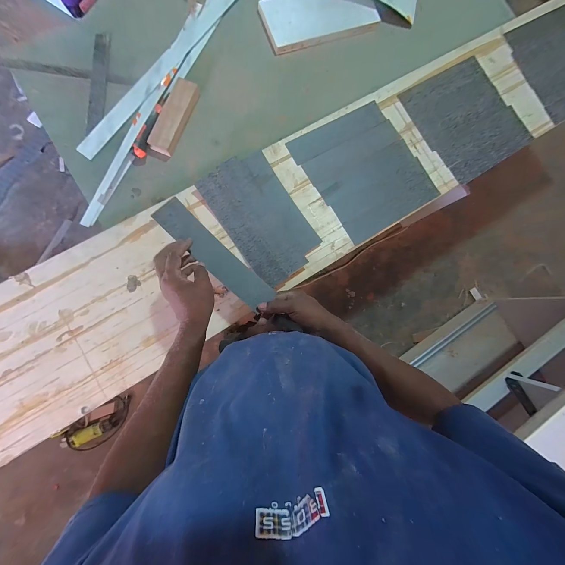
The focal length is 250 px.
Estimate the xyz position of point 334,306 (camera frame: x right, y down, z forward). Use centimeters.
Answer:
(29.7, 14.0, 143.3)

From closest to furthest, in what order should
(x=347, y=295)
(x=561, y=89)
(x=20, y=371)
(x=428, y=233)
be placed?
(x=20, y=371) < (x=561, y=89) < (x=347, y=295) < (x=428, y=233)

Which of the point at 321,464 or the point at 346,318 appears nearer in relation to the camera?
the point at 321,464

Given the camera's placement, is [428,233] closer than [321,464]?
No

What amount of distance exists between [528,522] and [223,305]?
491mm

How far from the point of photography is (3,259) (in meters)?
1.286

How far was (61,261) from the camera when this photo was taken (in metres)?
0.522

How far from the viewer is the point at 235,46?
0.632 metres

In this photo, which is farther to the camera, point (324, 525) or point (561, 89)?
point (561, 89)

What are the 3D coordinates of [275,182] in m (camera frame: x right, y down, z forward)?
(-0.017, -0.232, 0.577)

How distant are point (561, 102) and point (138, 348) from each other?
1.272m

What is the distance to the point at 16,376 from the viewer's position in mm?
493

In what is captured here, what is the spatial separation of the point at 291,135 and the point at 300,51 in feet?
0.790

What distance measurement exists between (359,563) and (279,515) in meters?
0.055

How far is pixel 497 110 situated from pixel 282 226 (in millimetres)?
649

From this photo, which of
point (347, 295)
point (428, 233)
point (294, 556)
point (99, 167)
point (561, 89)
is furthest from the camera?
point (428, 233)

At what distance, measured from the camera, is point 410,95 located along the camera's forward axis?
638mm

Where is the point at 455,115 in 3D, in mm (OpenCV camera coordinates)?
(445, -429, 639)

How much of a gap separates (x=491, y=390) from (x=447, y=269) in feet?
2.700

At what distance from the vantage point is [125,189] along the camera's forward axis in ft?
1.838

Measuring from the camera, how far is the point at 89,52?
588mm

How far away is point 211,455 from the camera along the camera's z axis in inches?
8.32

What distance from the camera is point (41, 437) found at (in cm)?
48.4
